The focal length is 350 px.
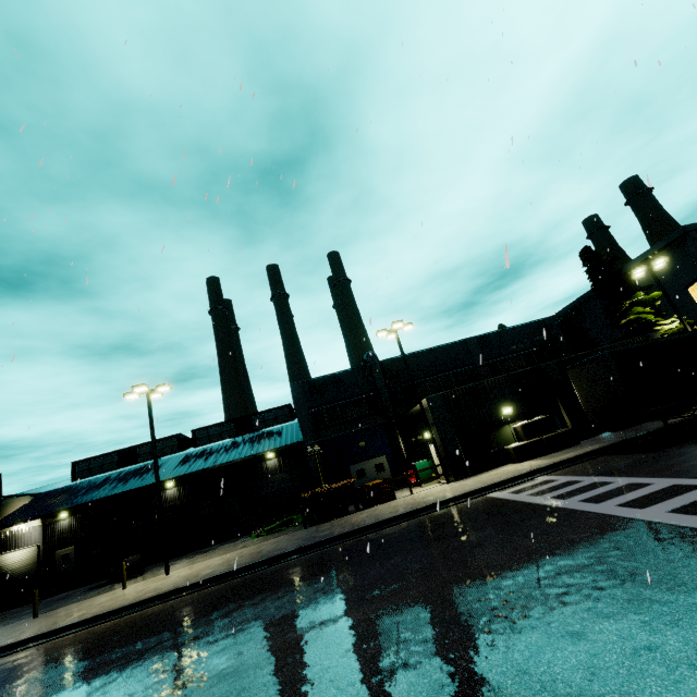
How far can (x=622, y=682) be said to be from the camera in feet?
11.8

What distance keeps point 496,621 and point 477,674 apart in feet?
4.04

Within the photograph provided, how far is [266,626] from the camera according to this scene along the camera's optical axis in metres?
7.88

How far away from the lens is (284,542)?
1662 cm

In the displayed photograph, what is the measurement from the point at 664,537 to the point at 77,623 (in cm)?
1854

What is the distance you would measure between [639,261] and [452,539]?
47664 millimetres

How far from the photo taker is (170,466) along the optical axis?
30.5 m

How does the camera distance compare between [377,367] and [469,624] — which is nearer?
[469,624]

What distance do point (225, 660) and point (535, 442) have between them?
59.7 feet

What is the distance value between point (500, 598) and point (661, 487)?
6519mm

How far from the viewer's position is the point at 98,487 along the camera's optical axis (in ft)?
96.8

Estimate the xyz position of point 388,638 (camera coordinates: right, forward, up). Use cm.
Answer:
(66, 581, -484)

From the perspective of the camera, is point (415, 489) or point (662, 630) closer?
point (662, 630)

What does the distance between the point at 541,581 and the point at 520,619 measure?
4.18ft

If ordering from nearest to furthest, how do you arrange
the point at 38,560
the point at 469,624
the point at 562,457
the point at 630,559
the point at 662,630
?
the point at 662,630, the point at 469,624, the point at 630,559, the point at 562,457, the point at 38,560

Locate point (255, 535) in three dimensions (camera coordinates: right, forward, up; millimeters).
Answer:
(-6104, 22844, -12243)

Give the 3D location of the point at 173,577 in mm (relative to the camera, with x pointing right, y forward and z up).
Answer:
(-8174, 16297, -10720)

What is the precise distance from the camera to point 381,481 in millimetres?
20000

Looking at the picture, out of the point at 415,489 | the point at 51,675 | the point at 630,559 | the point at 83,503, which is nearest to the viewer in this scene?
the point at 630,559

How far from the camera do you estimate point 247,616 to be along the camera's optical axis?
8.88m

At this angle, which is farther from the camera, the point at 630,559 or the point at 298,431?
the point at 298,431

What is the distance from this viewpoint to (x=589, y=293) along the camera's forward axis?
49.7m

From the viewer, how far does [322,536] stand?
50.3ft
